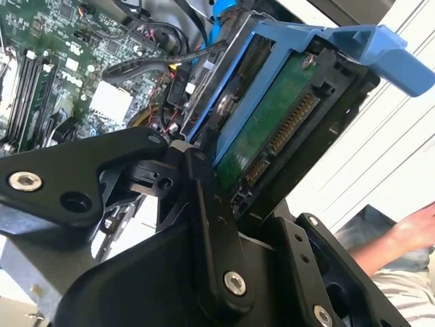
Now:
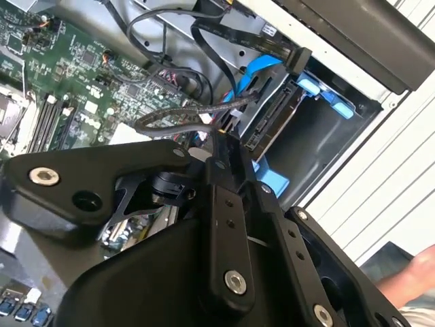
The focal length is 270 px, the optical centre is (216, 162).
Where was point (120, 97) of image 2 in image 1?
[100, 54]
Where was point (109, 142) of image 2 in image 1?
[91, 102]
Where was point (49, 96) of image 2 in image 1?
[29, 51]
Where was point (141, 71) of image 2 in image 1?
[119, 27]
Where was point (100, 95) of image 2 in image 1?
[80, 51]
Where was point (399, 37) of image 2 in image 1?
out of view
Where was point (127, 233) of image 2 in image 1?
hidden
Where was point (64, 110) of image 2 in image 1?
[45, 66]
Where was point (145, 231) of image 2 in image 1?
hidden
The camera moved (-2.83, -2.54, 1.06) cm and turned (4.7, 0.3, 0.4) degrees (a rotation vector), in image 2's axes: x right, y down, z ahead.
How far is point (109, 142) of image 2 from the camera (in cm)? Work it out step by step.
Match in image 1: (91, 102)
Lens distortion: small
With the camera's turn undone = (91, 102) rotated by (-4.7, -0.3, -0.4) degrees = (91, 126)
Shift in x = 91 - 109 = -18 px
Pixels from centre = 91 - 216 = -125 px
Depth = (focal length × move right - pixels from centre × move ahead) / shift = (270 × (-2.83) - (-125) × 1.06) / (-18) = (-764.1 - (-132.5)) / (-18) = -631.6 / (-18) = 35.1 cm
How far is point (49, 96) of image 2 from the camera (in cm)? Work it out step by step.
Match in image 1: (29, 51)
Lens distortion: small
With the camera's turn undone = (29, 51) rotated by (-4.7, -0.3, -0.4) degrees = (32, 77)
Shift in y = 77 - 96 = -19 px
Pixels from centre = 77 - 162 = -85 px
Depth = (focal length × move down - pixels from centre × move ahead) / shift = (270 × (-2.54) - (-85) × 1.06) / (-19) = (-685.8 - (-90.1)) / (-19) = -595.7 / (-19) = 31.4 cm
